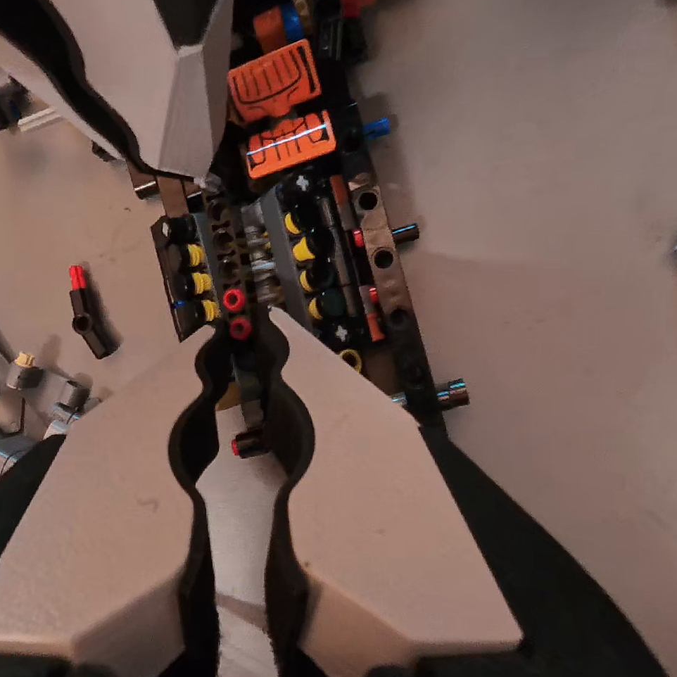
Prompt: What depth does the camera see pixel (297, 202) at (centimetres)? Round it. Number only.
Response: 15

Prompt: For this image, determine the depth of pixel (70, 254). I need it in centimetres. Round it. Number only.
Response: 19

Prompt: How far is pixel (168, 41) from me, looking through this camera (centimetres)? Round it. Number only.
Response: 8

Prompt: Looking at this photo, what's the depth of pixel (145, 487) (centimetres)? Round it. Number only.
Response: 8

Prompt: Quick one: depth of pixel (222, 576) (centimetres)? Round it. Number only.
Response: 18

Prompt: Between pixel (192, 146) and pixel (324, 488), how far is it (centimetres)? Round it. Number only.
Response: 8

